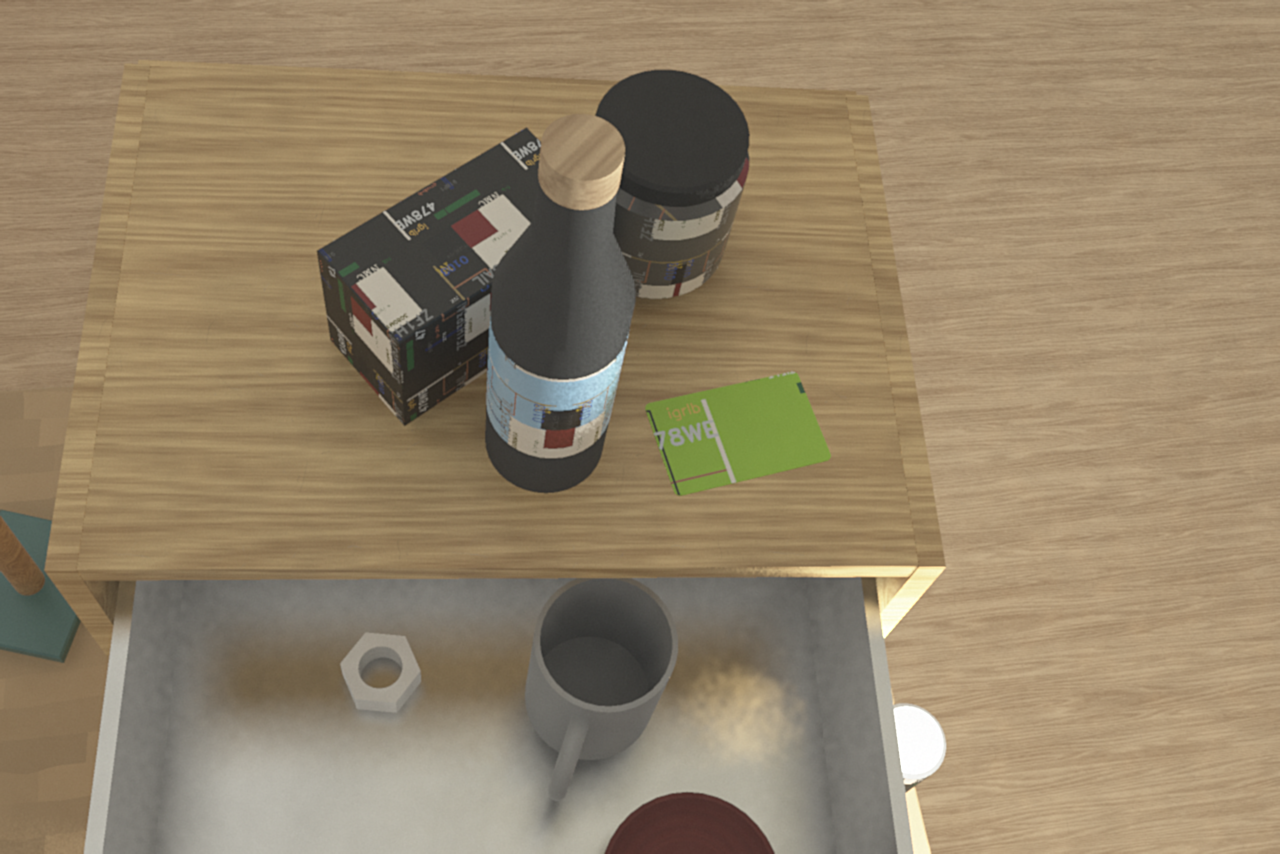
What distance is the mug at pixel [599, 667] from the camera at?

about 0.787 m

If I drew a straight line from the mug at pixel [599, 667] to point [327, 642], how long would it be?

about 0.157 m

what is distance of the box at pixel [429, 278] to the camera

about 0.625 m

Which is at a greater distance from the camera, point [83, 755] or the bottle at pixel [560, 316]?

point [83, 755]

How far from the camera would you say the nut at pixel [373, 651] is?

about 0.765 m

